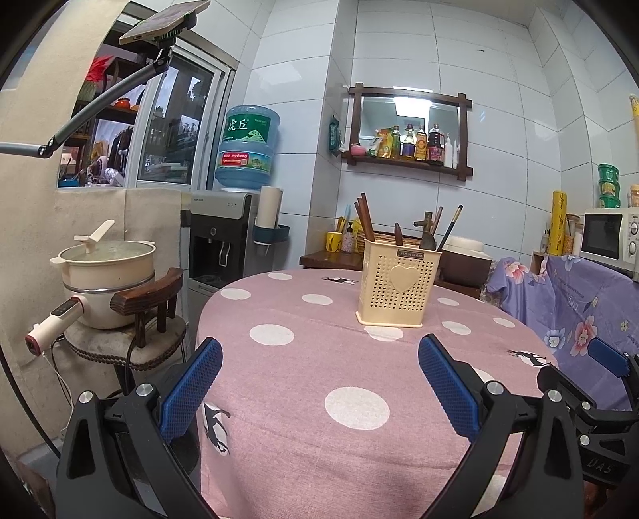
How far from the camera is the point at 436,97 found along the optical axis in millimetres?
1082

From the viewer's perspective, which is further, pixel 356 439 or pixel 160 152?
pixel 160 152

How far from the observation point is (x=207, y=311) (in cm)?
41.1

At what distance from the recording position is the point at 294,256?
1161 millimetres

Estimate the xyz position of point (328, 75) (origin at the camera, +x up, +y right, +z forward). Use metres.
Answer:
(0.969, 0.040, 0.955)

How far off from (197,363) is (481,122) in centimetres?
167.9

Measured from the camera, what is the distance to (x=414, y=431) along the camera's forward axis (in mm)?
190

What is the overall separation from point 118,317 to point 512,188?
1.814 m

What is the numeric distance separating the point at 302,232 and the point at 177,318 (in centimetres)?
70.1

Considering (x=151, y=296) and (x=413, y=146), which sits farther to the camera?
(x=413, y=146)

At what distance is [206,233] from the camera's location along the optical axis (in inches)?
38.27

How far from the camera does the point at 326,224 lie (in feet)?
4.359

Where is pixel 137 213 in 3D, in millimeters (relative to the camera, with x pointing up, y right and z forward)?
(212, -710, 739)

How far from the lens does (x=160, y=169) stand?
86.6 centimetres

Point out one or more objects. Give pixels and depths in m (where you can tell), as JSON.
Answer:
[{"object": "water dispenser", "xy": [222, 236]}, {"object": "holder", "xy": [397, 290], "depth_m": 0.430}, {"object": "table", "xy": [300, 383], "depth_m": 0.262}, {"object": "small wooden chair", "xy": [152, 296], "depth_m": 0.406}, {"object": "blue bottle", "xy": [248, 146], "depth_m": 0.908}, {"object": "pot", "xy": [106, 262]}]

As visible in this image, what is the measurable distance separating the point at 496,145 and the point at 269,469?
167.5 cm

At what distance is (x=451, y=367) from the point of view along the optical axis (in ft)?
0.260

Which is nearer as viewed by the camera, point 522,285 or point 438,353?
point 438,353
